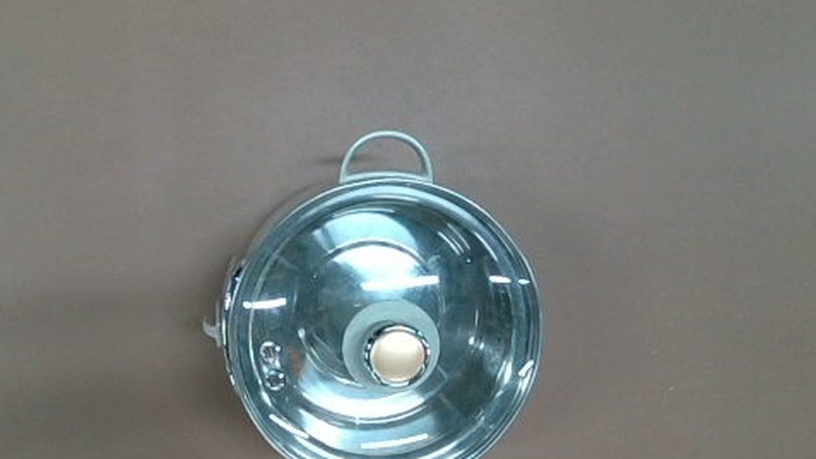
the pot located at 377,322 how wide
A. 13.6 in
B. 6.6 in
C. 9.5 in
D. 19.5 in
C
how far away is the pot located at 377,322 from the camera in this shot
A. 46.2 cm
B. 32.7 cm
A
